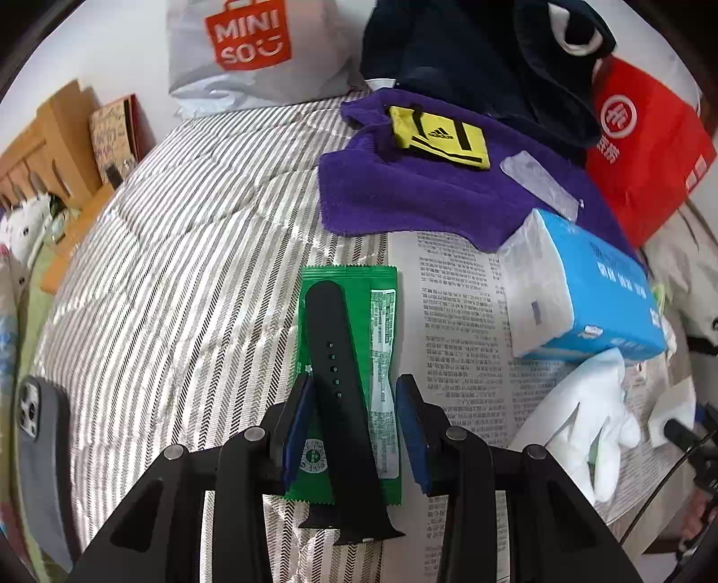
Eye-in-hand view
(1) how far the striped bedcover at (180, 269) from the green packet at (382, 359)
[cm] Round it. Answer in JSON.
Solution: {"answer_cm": 14}
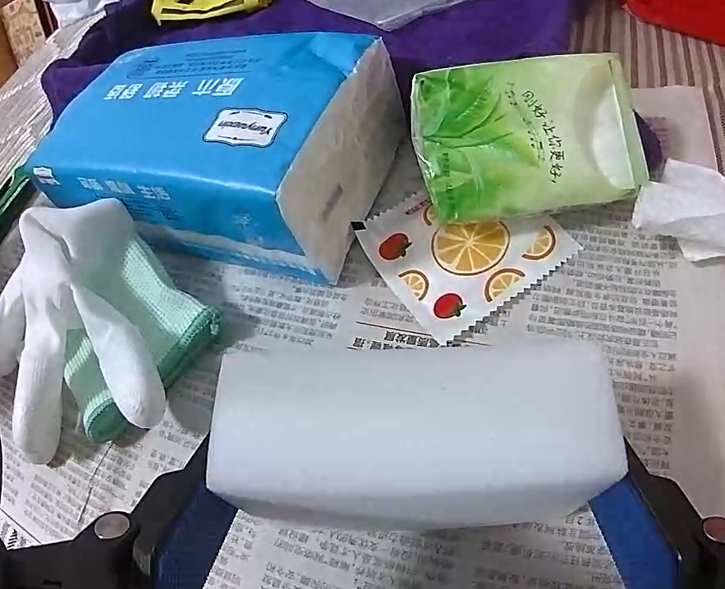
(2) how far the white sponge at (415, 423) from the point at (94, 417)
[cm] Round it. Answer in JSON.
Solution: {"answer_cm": 13}
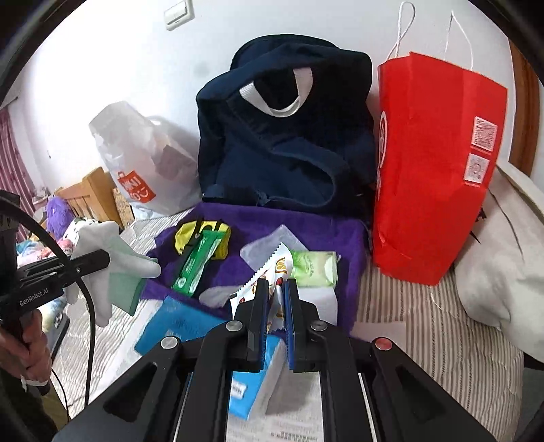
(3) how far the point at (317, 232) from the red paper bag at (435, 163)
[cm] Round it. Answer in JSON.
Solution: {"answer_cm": 21}
